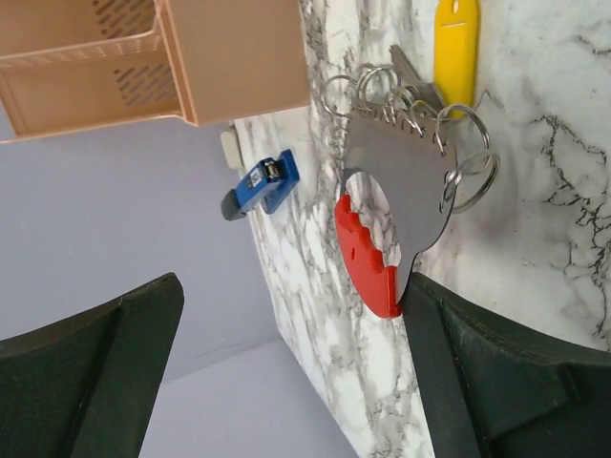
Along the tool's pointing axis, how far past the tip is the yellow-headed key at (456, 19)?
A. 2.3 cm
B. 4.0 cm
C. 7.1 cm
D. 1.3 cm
C

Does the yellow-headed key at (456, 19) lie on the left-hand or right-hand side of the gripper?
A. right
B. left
A

